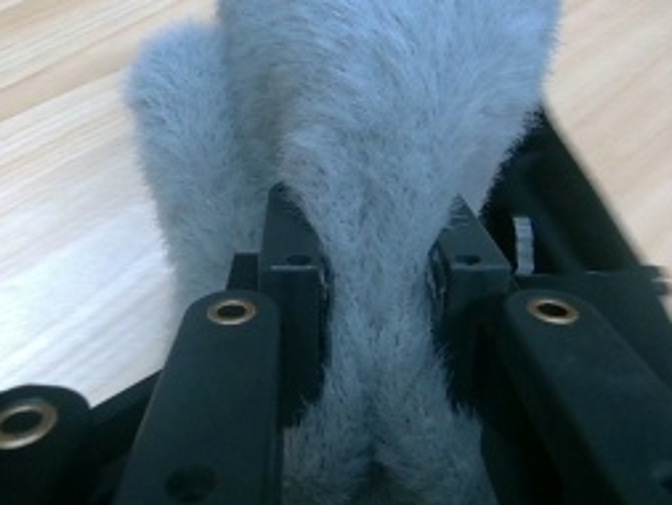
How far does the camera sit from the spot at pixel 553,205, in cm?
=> 19.8
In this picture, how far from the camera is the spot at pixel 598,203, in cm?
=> 20.4
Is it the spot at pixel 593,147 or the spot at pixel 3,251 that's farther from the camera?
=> spot at pixel 593,147
